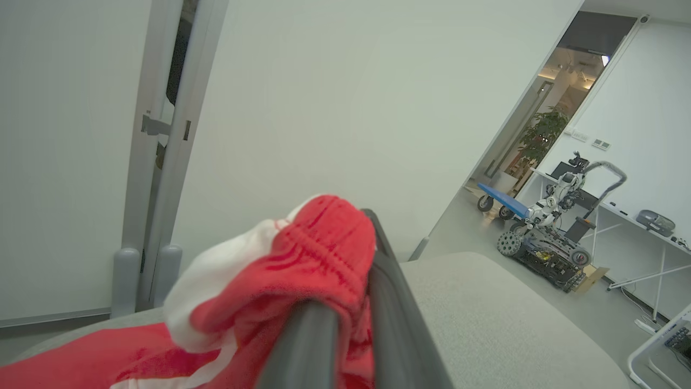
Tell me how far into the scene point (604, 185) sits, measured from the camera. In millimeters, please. 2195 millimeters.
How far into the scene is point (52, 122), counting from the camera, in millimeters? 309 millimeters.
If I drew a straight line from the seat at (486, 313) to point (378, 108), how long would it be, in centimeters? 47.5 centimeters.
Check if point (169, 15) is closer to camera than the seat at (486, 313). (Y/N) Y.
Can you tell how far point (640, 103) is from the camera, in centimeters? 210.9 centimeters.
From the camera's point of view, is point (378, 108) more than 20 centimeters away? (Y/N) Y.
